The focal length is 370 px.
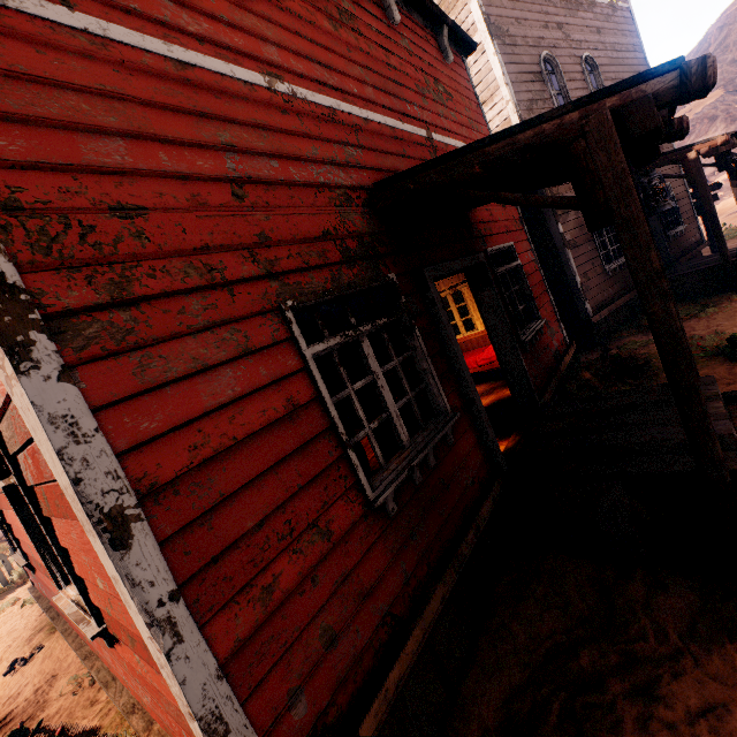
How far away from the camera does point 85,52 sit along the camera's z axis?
189cm

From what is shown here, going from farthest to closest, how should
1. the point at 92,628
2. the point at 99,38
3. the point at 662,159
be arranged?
the point at 662,159 → the point at 92,628 → the point at 99,38

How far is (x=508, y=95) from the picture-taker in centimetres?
827

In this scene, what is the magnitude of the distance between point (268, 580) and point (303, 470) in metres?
0.60

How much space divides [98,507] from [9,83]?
6.19 ft

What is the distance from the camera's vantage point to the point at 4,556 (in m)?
10.4

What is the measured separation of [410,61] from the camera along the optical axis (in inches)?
199

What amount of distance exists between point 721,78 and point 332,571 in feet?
225

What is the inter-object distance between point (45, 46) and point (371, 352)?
2468mm

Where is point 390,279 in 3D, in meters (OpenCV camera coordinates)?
(0.21, -0.83, 3.42)

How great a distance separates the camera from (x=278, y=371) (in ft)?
7.47

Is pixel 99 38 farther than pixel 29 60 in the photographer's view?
Yes

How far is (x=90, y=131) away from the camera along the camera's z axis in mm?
1821

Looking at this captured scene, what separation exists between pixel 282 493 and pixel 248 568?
0.40 m

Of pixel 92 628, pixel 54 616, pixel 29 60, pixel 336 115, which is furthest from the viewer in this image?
pixel 54 616

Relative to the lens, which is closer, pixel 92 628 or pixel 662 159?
pixel 92 628

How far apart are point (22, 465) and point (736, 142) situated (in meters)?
14.4

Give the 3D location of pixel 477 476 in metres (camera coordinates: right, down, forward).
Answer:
(1.11, 1.10, 3.75)

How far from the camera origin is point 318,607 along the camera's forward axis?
6.86 feet

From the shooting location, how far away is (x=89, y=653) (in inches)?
151

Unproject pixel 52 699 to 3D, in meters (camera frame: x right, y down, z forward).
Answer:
(-4.27, 4.47, 4.98)

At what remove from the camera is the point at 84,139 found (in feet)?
5.88

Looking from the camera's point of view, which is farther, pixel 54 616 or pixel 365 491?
pixel 54 616
